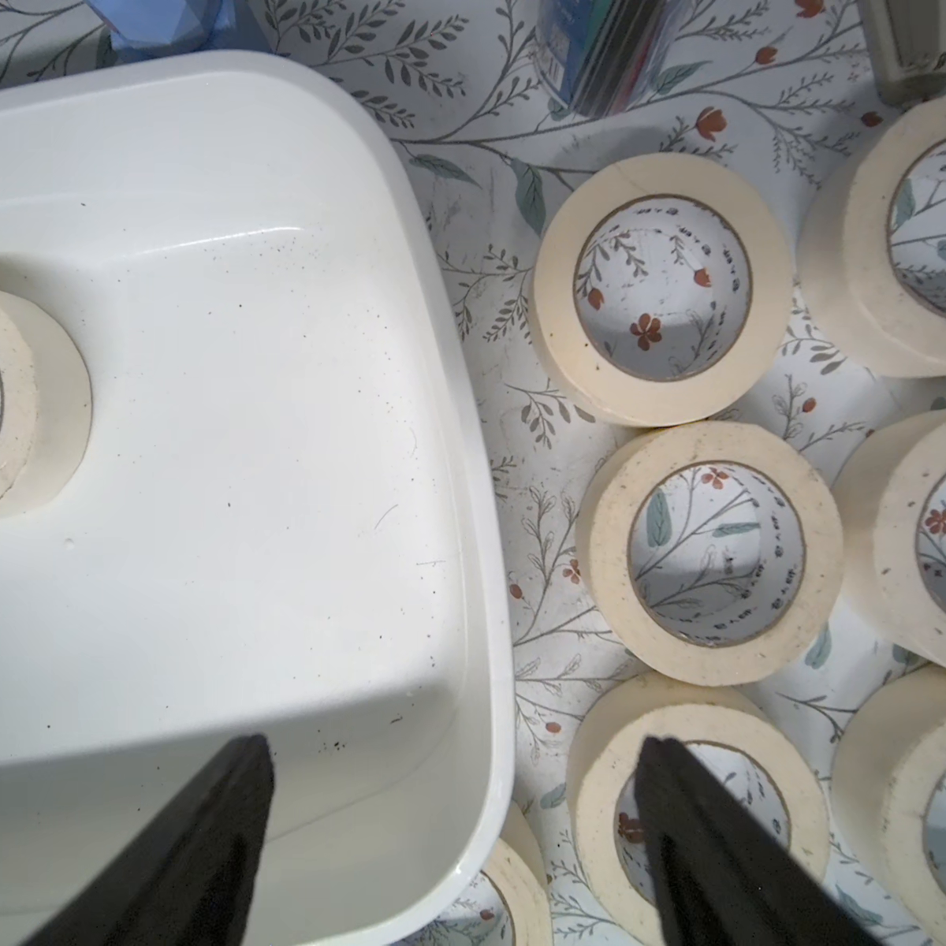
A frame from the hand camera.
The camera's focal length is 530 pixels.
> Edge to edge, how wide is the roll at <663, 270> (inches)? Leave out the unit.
4.7
